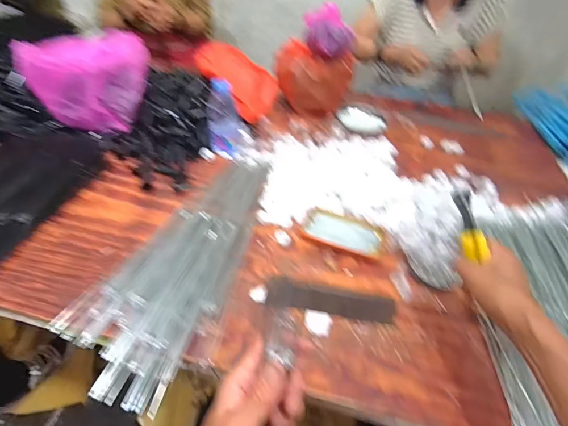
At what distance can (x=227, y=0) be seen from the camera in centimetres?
191.8

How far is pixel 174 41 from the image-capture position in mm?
1324

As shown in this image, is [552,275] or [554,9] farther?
[554,9]

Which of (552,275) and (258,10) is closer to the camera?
(552,275)

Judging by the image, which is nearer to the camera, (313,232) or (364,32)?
(313,232)

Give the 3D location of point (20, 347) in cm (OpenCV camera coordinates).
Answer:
(-83.8, 42.8, 104.6)

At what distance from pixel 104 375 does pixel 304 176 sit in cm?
47.1

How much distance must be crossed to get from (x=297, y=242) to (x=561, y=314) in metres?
0.400

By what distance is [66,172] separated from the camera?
0.640 metres

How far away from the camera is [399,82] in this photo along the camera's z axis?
1.331 metres

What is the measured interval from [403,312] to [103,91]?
0.741 m

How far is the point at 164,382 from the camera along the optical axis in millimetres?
399

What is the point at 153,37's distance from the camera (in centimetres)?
128.6

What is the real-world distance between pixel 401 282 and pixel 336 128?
17.97 inches

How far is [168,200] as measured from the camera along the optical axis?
0.632 metres

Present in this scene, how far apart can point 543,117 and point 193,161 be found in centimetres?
99.9

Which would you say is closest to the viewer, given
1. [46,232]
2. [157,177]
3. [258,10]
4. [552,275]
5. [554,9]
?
[552,275]

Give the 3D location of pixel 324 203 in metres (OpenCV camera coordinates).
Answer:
(0.080, -0.019, 0.639)

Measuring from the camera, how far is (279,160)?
0.720 m

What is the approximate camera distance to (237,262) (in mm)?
524

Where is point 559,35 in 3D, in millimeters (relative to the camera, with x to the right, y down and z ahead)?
(1037, -667, 1207)

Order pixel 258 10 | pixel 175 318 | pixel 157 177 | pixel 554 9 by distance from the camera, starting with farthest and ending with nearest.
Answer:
pixel 258 10
pixel 554 9
pixel 157 177
pixel 175 318

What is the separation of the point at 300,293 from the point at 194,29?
126.7cm
